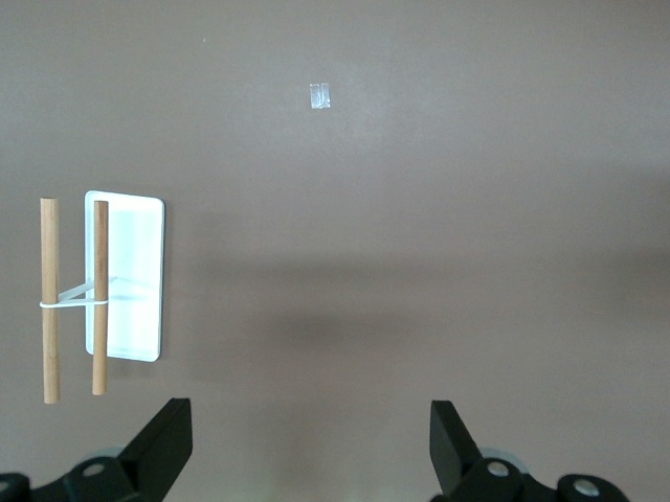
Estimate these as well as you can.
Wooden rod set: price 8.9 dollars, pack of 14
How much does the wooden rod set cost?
8.9 dollars
Depth reading at the point at (131, 273)?
564 millimeters
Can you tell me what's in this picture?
Two light wooden rods joined to a white rounded rectangular plate rest on a plain grey surface, with a small shiny patch above and two black gripper fingers at the bottom edge.
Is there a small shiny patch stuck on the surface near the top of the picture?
Yes, there is a small, shiny, clear-looking patch near the top.
Camera-to-spot at (178, 337) range?
587 millimeters
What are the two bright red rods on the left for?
They're light brown and wood-like, not red; their purpose isn't clear.
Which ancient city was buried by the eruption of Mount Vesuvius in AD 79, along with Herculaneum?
Pompeii
How far is the spot at (247, 140) from where the picture was taken?
533 millimeters
